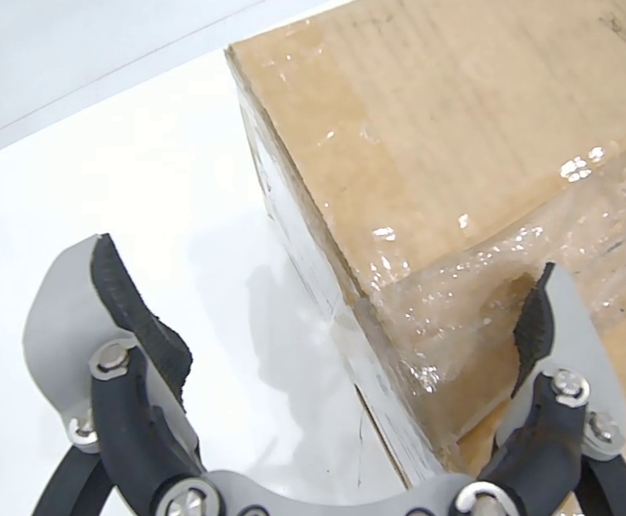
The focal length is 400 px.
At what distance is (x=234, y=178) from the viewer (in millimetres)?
290

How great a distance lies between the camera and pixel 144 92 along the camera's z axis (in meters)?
0.304

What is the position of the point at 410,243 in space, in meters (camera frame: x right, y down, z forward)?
(0.028, -0.004, 0.115)

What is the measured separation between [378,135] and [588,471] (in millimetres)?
100

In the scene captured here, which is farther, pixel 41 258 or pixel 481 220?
pixel 41 258

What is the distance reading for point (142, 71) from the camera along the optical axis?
1.033m

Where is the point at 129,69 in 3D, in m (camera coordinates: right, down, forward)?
(-0.482, -0.496, 1.035)

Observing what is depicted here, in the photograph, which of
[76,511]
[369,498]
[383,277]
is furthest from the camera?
[369,498]

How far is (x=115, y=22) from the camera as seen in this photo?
42.05 inches

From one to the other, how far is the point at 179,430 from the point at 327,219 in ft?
0.215

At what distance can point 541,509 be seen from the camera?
0.061m

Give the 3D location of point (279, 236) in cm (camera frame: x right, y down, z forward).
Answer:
(-2.3, -1.5, 27.4)

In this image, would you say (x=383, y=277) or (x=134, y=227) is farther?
(x=134, y=227)

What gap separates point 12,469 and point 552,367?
11.96 inches

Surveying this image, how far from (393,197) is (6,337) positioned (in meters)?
0.275

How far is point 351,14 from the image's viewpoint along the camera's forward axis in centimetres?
13.2

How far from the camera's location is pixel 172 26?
1.066 metres

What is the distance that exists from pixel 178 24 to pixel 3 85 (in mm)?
486

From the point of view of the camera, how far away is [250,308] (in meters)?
0.269

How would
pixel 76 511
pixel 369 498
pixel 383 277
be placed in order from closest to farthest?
pixel 76 511 < pixel 383 277 < pixel 369 498

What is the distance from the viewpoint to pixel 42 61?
40.93 inches

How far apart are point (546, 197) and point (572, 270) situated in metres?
0.024

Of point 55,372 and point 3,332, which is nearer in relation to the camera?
point 55,372
